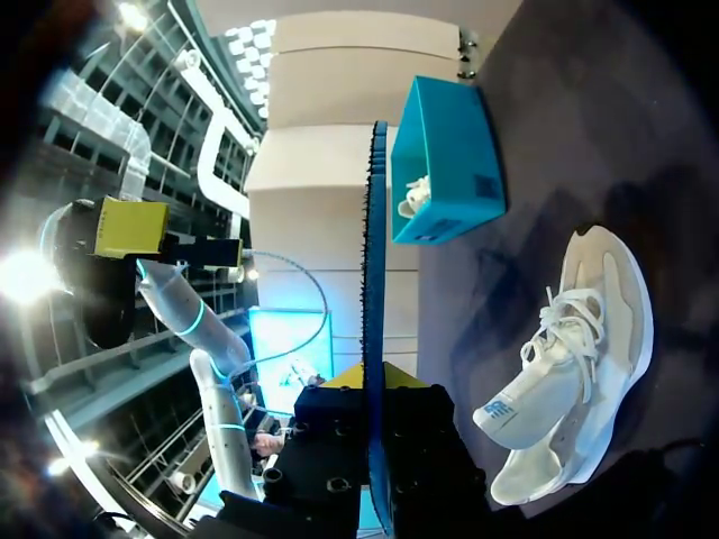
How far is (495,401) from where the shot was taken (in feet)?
0.474

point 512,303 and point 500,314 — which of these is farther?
point 500,314

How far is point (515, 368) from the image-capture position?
1.025ft

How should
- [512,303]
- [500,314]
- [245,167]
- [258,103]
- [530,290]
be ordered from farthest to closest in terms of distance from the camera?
1. [245,167]
2. [258,103]
3. [500,314]
4. [512,303]
5. [530,290]

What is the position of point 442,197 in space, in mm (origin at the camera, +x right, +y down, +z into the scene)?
(101, -120, 333)

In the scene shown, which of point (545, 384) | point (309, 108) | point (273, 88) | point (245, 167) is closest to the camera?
point (545, 384)

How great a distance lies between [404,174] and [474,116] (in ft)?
1.211

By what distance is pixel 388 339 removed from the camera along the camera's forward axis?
2.073 meters

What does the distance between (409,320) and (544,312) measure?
1942 mm

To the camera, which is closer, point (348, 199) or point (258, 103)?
point (348, 199)

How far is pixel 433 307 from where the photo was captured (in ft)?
2.457

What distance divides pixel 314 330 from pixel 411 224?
55.37 inches

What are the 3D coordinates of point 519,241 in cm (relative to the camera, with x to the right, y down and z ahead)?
(22.5, -5.4, 31.8)

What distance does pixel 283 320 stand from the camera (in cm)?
161.6

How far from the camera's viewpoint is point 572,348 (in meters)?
0.126

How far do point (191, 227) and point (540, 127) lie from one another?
6422 mm

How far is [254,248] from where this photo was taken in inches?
70.54

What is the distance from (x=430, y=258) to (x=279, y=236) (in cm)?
140.5

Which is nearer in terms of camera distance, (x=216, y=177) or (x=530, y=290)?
(x=530, y=290)

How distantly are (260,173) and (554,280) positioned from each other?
6.273ft

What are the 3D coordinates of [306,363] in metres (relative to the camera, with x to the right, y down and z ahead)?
(-0.535, 0.673, 1.695)

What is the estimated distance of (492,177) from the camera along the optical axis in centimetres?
34.3

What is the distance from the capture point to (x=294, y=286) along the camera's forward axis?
1929mm
